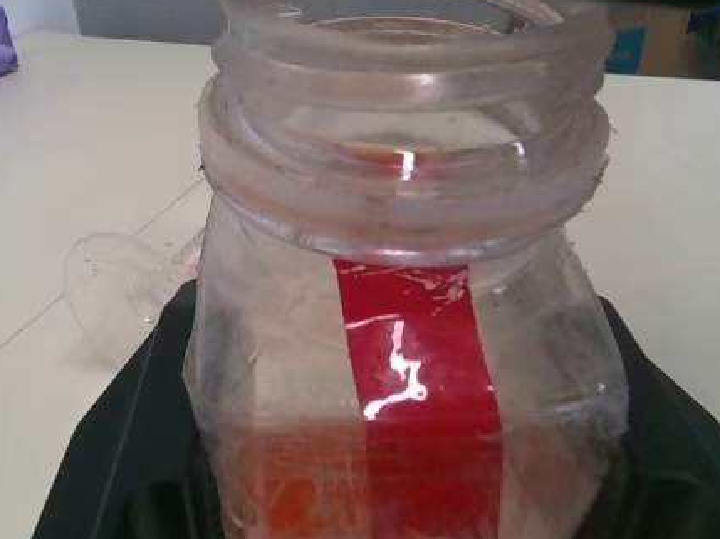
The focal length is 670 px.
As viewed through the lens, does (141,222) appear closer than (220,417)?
No

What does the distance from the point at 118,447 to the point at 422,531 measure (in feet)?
0.10

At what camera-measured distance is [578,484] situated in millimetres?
64

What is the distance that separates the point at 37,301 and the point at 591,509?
0.948 feet

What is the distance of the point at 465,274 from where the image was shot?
0.06m

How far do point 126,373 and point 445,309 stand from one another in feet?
0.11

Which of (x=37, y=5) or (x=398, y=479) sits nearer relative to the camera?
(x=398, y=479)

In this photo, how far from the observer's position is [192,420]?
0.207 feet

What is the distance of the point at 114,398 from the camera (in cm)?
6.7

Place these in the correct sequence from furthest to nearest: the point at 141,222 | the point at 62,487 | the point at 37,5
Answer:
the point at 37,5 → the point at 141,222 → the point at 62,487

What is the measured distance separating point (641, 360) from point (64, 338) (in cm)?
26.1

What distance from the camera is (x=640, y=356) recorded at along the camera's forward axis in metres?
0.07

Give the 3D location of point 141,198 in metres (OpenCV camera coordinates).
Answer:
(-0.128, -0.041, 0.380)

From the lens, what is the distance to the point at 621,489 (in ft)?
0.21

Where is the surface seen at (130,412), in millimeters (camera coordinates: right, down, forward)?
(-23, 14, 65)

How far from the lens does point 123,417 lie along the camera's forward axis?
0.212 feet

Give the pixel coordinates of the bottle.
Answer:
[403,373]

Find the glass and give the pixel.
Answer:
(120, 299)

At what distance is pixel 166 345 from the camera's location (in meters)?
0.07
